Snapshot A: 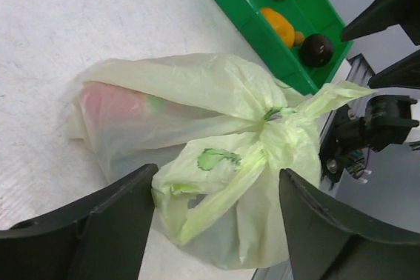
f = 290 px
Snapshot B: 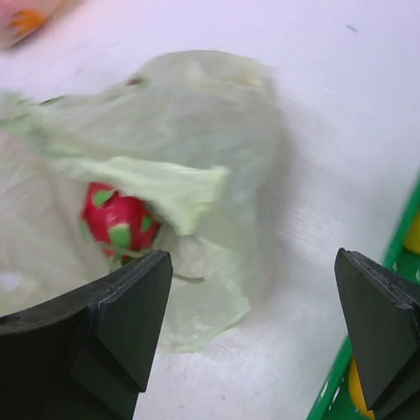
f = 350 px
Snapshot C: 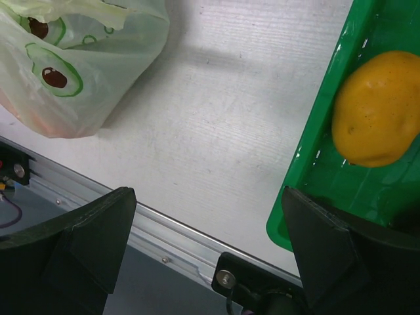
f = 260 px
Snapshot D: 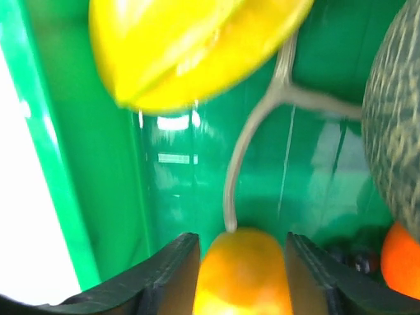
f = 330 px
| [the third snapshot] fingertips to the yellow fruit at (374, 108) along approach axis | 63 mm |
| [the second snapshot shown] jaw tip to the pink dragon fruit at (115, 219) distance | 297 mm |
